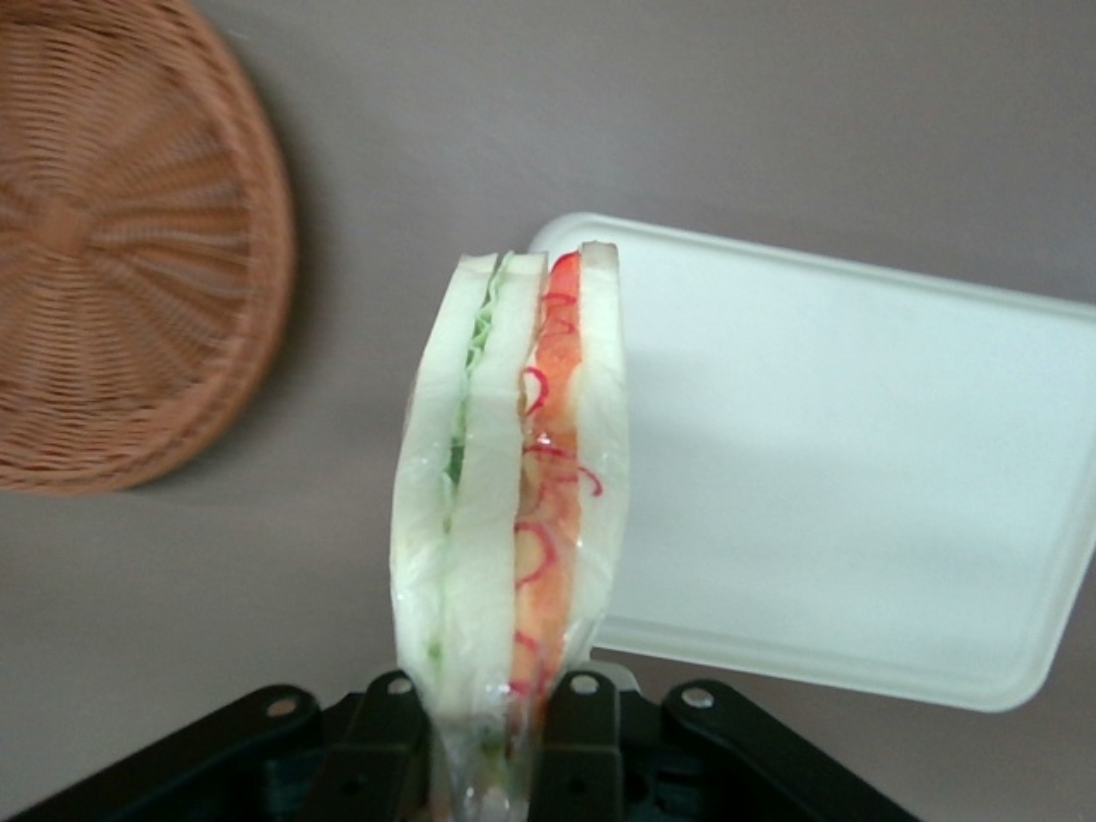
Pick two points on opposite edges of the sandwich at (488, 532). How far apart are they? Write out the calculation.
Physical size ~ 4.4 cm
Edge pixels: (391, 532), (622, 532)
Apparent size = 622 - 391 = 231 px
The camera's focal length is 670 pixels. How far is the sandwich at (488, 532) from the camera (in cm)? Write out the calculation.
Depth = focal length * physical size / apparent size = 670 * 4.4 / 231 = 12.8 cm
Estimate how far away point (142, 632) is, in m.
0.449
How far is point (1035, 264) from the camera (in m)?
0.387
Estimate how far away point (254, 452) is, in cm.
42.0
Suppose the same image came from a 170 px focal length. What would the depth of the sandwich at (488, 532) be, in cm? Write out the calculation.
Depth = focal length * physical size / apparent size = 170 * 4.4 / 231 = 3.2 cm
